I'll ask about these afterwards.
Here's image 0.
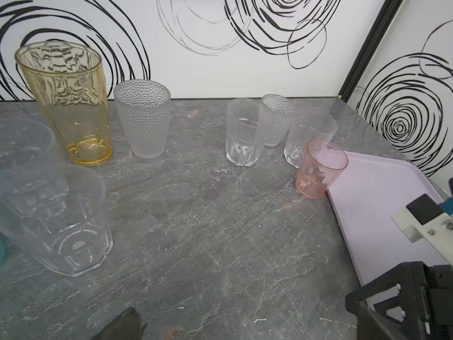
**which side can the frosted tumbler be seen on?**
Left

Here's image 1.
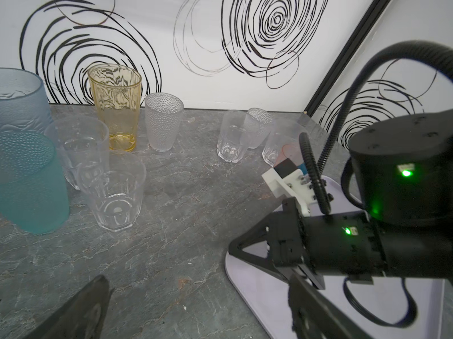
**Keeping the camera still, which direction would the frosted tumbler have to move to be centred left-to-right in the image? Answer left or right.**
Right

